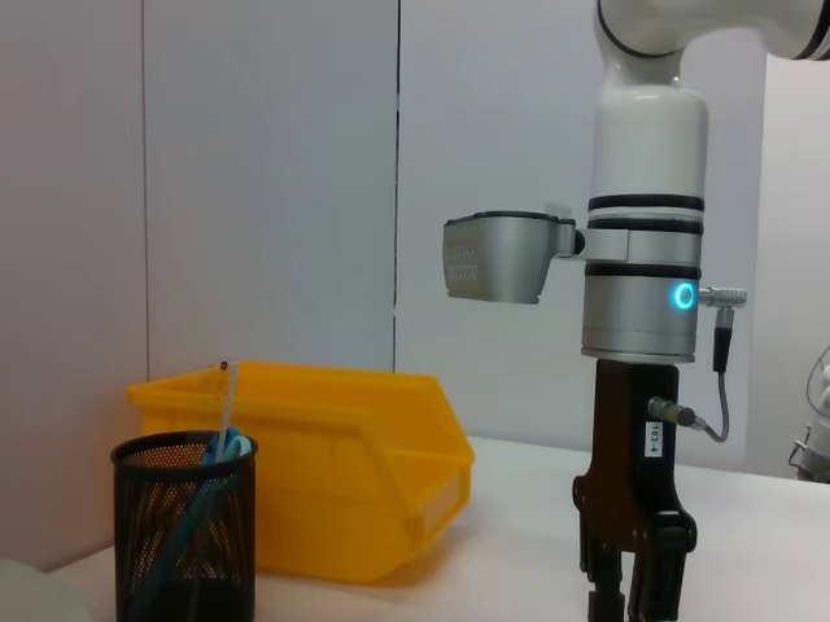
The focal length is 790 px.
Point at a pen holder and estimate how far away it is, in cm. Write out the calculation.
Pixel: (183, 508)
Opposite edges: (114, 526), (253, 526)
Apparent size = 253 - 114 = 139 px
Actual size ≈ 7.6 cm
Distance = focal length · actual size / apparent size = 790 · 7.6 / 139 = 43.2 cm
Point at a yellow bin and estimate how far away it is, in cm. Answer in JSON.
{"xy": [365, 459], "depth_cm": 50.3}
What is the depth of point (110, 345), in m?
0.582
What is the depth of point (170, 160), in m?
0.625
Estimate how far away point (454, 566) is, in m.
0.561
